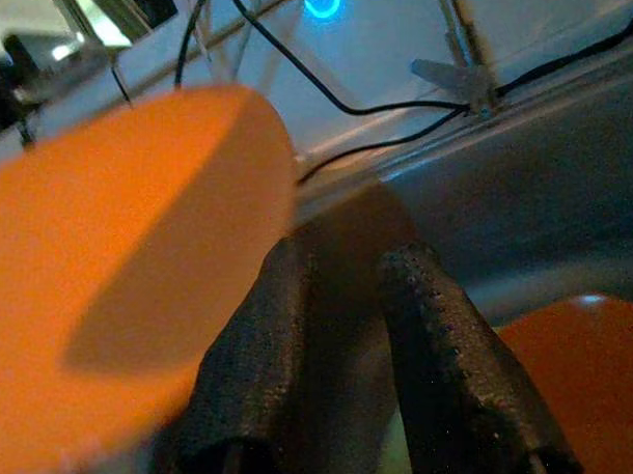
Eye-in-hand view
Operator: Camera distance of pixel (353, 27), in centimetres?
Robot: The depth is 43.5 centimetres.
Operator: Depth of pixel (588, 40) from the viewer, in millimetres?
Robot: Looks like 409 millimetres.
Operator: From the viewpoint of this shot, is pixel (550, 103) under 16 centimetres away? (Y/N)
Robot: N
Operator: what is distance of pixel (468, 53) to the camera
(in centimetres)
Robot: 40.9 centimetres or so.
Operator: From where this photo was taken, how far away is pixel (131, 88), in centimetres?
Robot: About 49.8 centimetres from the camera.
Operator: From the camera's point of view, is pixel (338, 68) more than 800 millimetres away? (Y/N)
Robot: N
